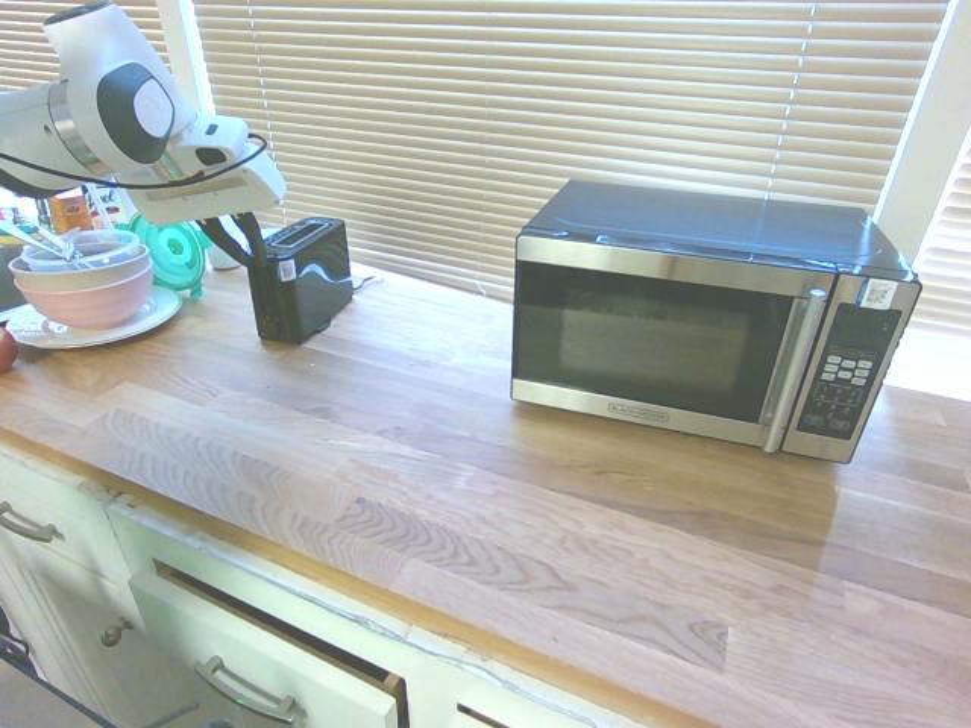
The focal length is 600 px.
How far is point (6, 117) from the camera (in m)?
0.565
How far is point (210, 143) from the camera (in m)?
0.685
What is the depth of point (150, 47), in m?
0.638
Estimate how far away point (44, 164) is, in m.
0.582
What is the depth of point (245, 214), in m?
0.786
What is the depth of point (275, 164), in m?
0.752
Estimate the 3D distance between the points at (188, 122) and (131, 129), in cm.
12.2
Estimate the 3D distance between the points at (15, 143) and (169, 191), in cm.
19.4
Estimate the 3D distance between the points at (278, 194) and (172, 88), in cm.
15.4
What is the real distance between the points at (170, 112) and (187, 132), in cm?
6.2
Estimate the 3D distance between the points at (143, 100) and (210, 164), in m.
0.118
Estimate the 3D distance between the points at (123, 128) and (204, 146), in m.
0.120
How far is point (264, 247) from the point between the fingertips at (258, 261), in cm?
4.1
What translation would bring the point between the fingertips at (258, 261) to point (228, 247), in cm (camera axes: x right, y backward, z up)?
-2.9, 3.3, 1.3
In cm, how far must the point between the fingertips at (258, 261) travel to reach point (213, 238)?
6.8
